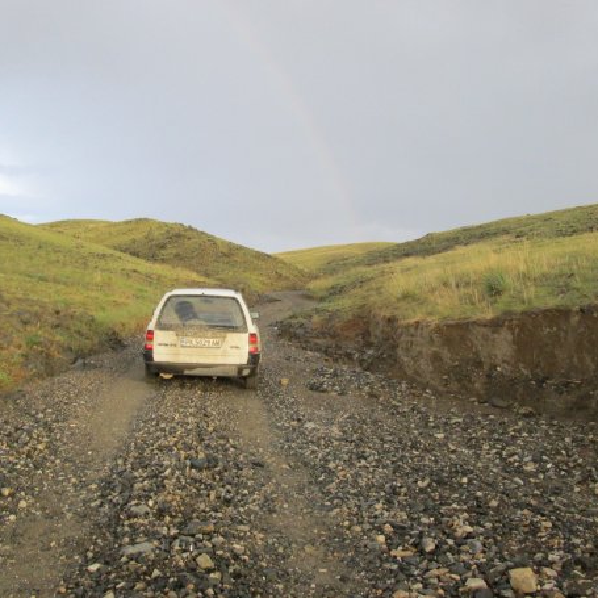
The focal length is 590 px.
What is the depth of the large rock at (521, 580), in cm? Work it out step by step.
Endpoints: (509, 580), (538, 580)
True size ≈ 21.8 cm
Apparent size = 538 - 509 = 29 px
Distance = focal length × true size / apparent size = 590 × 21.8 / 29 = 443.5 cm
